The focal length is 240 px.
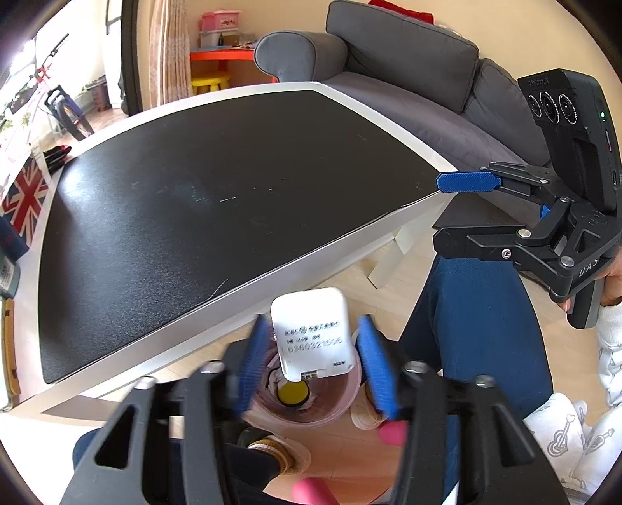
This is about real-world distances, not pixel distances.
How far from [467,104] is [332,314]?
1.395m

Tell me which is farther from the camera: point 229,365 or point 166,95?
point 166,95

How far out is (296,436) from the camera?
47.7cm

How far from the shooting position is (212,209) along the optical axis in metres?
0.234

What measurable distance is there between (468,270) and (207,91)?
63.91 inches

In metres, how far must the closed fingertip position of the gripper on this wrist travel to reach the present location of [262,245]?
0.114

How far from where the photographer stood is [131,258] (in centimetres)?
18.6

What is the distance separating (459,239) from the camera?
0.103 metres

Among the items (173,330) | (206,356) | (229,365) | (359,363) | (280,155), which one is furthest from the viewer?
(206,356)

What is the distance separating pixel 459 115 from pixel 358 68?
57.1cm

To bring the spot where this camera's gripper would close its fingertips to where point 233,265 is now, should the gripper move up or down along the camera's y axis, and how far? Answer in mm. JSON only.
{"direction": "up", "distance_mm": 33}

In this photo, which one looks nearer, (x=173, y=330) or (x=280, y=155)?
(x=173, y=330)

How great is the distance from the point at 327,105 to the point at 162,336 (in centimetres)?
54.0

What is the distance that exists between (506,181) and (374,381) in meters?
0.187

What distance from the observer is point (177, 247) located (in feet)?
0.663

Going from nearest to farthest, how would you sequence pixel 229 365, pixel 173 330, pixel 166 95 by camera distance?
pixel 229 365 < pixel 173 330 < pixel 166 95

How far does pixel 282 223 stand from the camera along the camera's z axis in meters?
0.239

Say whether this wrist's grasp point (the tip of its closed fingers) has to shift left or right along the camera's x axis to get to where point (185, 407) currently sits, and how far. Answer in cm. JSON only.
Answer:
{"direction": "left", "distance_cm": 3.9}

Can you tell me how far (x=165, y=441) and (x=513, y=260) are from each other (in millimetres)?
157

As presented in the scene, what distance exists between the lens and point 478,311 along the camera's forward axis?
226mm

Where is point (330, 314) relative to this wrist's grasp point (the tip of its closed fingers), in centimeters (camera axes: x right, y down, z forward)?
(0.9, -0.9, -1.2)

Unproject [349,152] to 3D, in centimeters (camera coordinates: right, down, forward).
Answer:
(5.6, -17.7, 34.6)

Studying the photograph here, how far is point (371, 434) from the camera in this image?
500 mm

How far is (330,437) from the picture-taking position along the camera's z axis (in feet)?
1.595

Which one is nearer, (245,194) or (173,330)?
(173,330)

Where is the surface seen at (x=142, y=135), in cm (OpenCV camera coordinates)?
(-31.9, -23.8, 30.9)

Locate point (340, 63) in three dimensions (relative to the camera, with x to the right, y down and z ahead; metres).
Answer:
(0.122, -0.923, 0.806)
